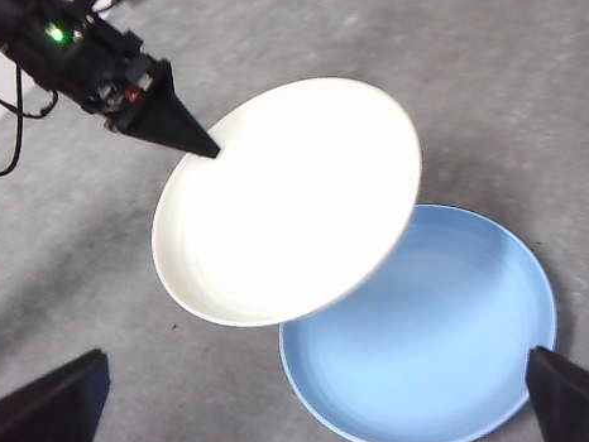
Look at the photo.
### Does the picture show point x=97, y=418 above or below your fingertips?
below

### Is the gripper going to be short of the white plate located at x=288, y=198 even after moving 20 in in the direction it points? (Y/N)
N

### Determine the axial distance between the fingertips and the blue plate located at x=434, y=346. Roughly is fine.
10 in

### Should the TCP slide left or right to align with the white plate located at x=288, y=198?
left

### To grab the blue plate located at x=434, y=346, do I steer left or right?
right

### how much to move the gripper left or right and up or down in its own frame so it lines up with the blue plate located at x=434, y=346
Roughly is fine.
3 in right and 6 in down

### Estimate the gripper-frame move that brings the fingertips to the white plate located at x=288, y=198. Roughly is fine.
1 in left, 2 in down and 11 in forward

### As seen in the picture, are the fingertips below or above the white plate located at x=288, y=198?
below

